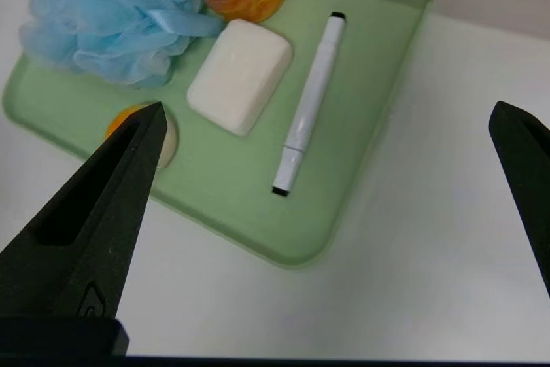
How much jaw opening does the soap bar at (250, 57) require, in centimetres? 6.1 centimeters.
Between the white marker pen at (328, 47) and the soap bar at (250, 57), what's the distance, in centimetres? 6.3 centimeters.
